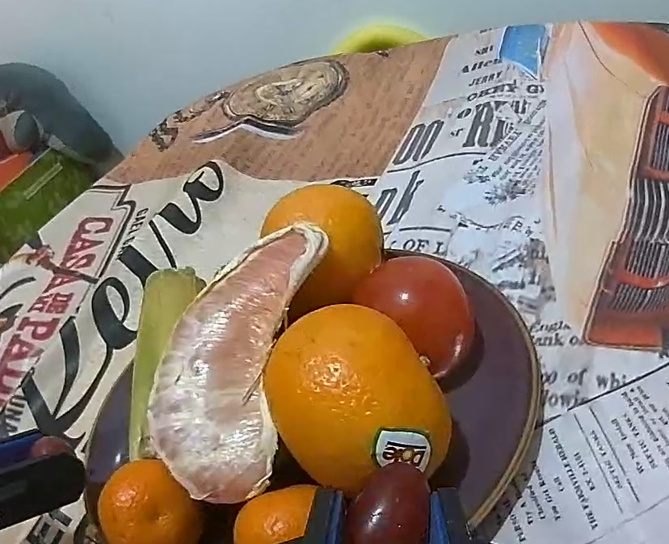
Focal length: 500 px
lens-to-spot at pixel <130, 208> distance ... 44.8 centimetres.
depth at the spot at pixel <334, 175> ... 38.1 centimetres.
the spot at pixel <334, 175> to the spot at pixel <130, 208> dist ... 20.3 centimetres.
